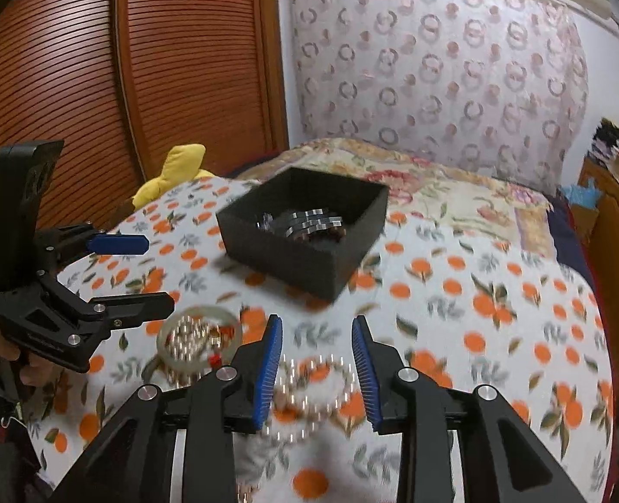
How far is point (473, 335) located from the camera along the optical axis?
7.12 inches

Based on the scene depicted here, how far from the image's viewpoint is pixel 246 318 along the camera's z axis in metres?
0.215

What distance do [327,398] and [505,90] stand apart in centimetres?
205.0

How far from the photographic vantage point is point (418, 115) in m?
1.656

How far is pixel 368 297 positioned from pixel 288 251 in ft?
0.260

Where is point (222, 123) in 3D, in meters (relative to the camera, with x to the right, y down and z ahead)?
(-0.376, -0.551, 1.007)

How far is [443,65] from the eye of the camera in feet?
4.379

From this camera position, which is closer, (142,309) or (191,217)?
(142,309)

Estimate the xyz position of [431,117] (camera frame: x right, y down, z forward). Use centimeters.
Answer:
(87.4, -97.5, 161.3)

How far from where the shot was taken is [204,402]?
62mm

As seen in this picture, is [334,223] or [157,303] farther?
[334,223]

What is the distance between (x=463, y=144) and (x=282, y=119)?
4.764 ft

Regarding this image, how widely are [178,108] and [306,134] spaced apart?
61.83 inches

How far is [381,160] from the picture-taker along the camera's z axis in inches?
48.87

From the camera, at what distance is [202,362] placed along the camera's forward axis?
0.172 m

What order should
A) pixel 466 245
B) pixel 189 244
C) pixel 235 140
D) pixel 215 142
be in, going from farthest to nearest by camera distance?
pixel 235 140 → pixel 215 142 → pixel 189 244 → pixel 466 245

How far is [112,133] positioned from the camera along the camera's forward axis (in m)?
0.632

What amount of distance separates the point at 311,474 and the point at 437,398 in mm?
109

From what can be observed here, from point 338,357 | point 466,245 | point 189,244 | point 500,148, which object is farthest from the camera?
point 500,148

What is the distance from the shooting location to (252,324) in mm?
210

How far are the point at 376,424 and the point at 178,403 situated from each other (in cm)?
5.9

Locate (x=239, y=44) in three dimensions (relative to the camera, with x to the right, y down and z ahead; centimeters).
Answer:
(-31.9, -92.8, 89.7)

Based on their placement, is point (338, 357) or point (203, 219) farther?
point (203, 219)
